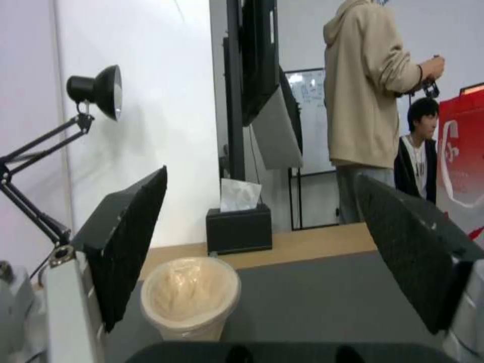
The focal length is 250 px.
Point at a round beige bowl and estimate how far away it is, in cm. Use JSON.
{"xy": [190, 295], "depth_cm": 45.5}
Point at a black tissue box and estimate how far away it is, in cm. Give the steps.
Location: (241, 231)
Endpoints: (206, 232), (271, 226)
Size in pixels = √((271 − 206)² + (232 − 226)²) = 65 px
True size ≈ 19.5 cm
Distance from the camera = focal length × true size ÷ size in pixels = 250 × 19.5 ÷ 65 = 75.0 cm
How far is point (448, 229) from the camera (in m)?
0.08
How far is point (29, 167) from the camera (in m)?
0.79
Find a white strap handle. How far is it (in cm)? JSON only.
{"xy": [451, 124], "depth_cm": 51.5}
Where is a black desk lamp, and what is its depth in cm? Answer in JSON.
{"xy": [101, 89], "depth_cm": 68.0}
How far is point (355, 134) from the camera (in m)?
1.31
